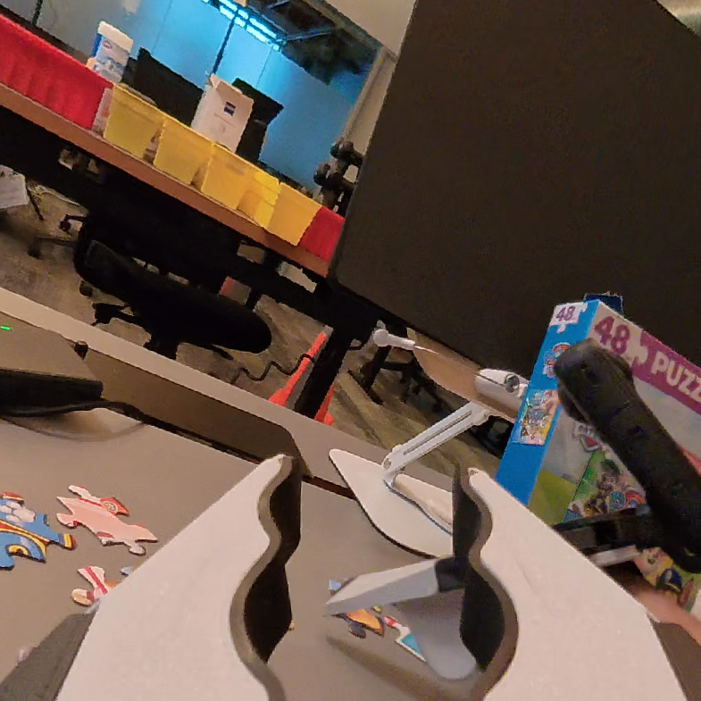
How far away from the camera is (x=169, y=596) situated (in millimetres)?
93

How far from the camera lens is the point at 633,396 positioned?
32.8cm

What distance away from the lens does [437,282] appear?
47.4cm

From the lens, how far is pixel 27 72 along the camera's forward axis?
1650mm
